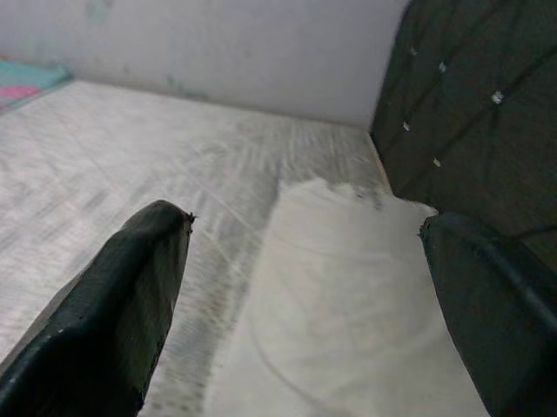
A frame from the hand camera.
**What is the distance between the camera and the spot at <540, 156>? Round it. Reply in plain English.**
Seen from the camera, the spot at <540, 156> lies at a depth of 46 centimeters.

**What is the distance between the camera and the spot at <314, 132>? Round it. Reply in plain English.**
Seen from the camera, the spot at <314, 132> lies at a depth of 129 centimeters.

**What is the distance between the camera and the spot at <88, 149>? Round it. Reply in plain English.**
Seen from the camera, the spot at <88, 149> lies at a depth of 96 centimeters.

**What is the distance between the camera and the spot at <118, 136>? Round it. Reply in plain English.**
Seen from the camera, the spot at <118, 136> lies at a depth of 105 centimeters.

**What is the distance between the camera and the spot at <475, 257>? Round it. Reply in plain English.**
Seen from the camera, the spot at <475, 257> lies at a depth of 8 centimeters.

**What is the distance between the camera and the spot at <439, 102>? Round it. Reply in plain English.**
Seen from the camera, the spot at <439, 102> lies at a depth of 78 centimeters.

